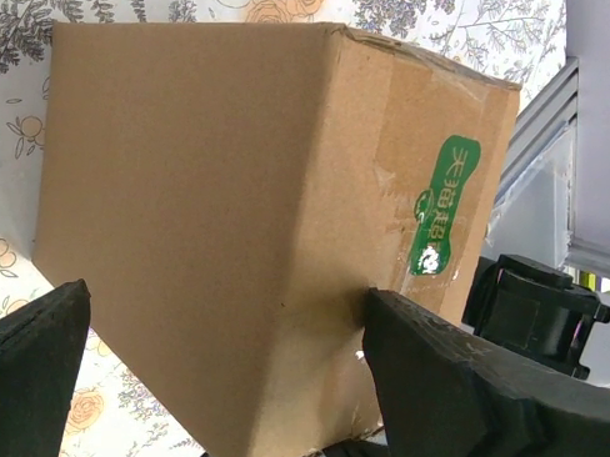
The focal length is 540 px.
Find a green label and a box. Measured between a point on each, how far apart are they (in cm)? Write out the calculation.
Green label: at (461, 150), depth ≈ 15.5 cm
Box: at (273, 154), depth ≈ 12.4 cm
Offset across the image ≈ 5.7 cm
Depth offset = 15.5 - 12.4 = 3.1 cm
Straight-line distance = sqrt(offset across the image^2 + depth offset^2) = sqrt(5.7^2 + 3.1^2) = 6.5 cm
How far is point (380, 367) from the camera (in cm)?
13.3
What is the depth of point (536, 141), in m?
0.594
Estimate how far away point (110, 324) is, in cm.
18.9
